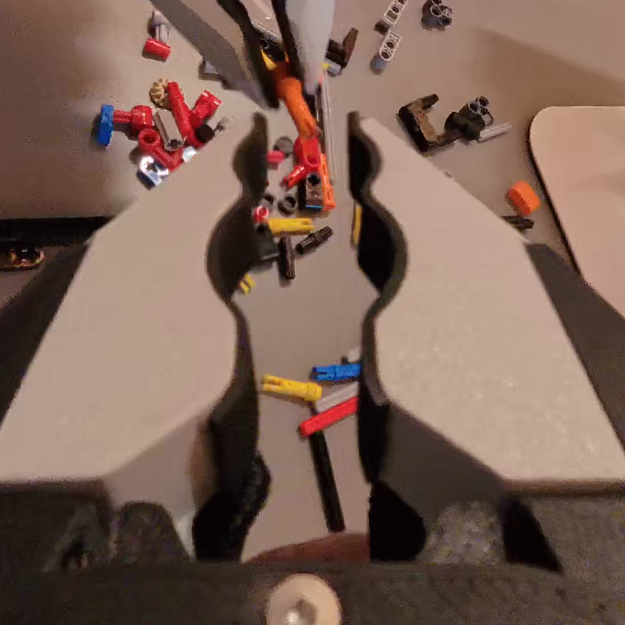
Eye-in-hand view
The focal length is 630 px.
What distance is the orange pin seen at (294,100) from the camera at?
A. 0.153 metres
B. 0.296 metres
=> A
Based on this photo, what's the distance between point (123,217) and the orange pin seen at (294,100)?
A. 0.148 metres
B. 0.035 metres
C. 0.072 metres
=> C
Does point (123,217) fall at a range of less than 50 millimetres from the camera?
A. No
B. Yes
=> A
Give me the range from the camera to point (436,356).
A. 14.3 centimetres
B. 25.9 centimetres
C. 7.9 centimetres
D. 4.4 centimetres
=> C
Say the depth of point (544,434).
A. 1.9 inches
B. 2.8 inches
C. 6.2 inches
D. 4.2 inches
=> B
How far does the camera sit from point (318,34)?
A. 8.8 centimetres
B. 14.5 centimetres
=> B
